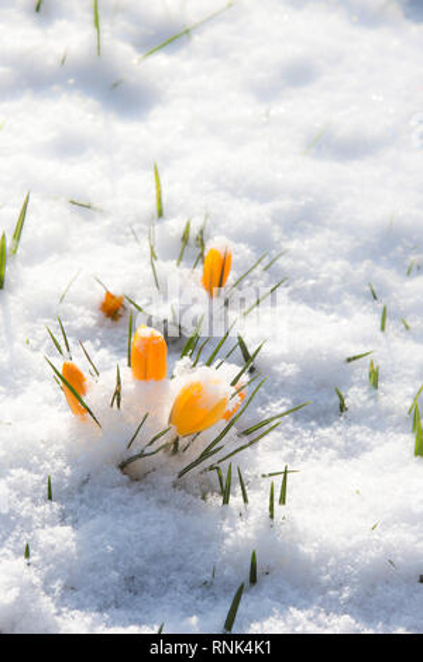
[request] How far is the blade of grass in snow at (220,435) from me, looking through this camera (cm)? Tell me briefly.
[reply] 58.2 centimeters or so.
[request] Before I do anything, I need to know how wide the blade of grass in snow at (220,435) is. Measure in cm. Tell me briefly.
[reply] Close to 0.3 centimeters.
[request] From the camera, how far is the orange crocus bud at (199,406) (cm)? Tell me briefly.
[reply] Somewhere near 57.0 centimeters.
